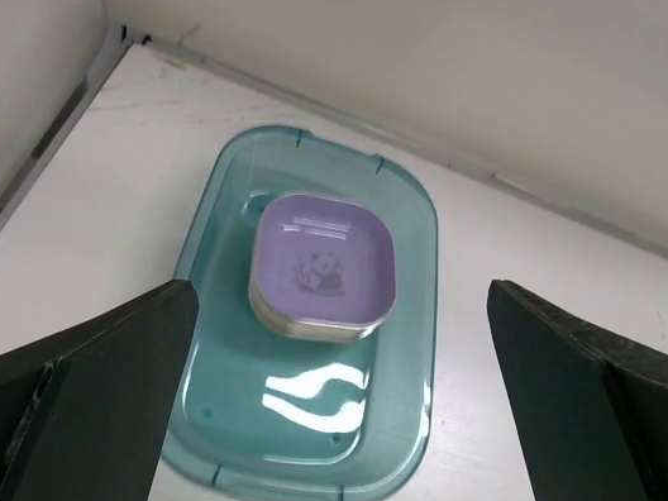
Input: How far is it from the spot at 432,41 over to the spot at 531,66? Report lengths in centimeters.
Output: 12.7 centimeters
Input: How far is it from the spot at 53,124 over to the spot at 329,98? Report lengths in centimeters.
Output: 35.1 centimeters
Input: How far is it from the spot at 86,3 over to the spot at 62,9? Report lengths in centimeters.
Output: 5.6 centimeters
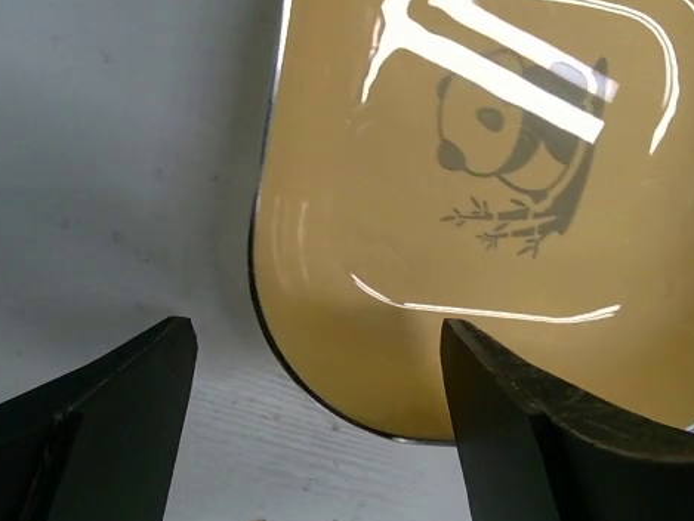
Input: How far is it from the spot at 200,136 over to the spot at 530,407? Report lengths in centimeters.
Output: 10.4 centimeters
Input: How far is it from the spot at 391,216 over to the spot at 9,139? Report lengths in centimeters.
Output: 9.9 centimeters
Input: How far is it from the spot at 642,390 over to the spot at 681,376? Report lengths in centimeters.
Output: 1.1 centimeters
